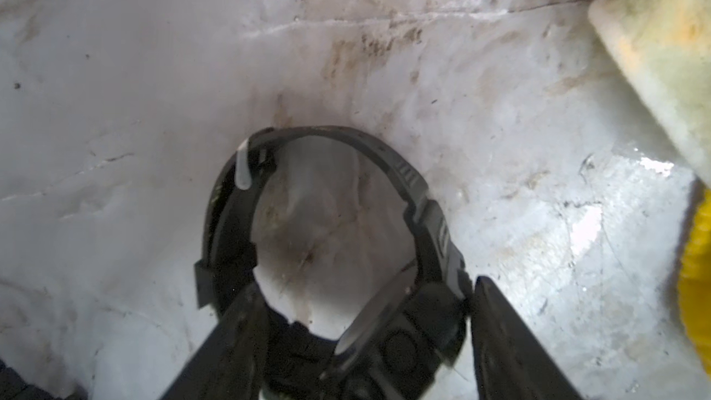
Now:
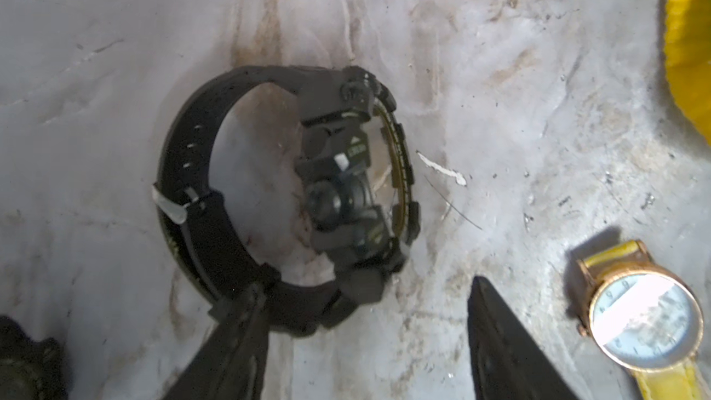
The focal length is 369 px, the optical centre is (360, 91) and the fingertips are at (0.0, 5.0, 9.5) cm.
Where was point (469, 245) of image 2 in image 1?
[454, 391]
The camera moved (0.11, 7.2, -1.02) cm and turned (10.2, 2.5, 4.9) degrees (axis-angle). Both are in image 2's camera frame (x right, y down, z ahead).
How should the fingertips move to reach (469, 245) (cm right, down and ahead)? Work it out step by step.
Match in image 1: (454, 391)
Lens distortion: small
Without the rotation = (454, 391) rotated by (-10.2, -2.5, -4.9) degrees = (485, 504)
Disparity in y = 504 - 245 = 259 px
Pixels from centre = 504 - 91 = 413 px
Depth = (focal length * move down - pixels from centre * move ahead) / disparity = (369 * 7.2 - 413 * (-1.02)) / 259 = (2656.8 - (-421.26)) / 259 = 3078.06 / 259 = 11.9 cm
Right of the camera ~ 3.5 cm
Down from the camera ~ 4.6 cm
Offset = (right, down, depth) - fingertips = (3.5, 4.6, 11.9) - (0.0, 5.0, 9.5) = (3.5, -0.4, 2.4) cm
If I closed now, would that point be between the fingertips? no
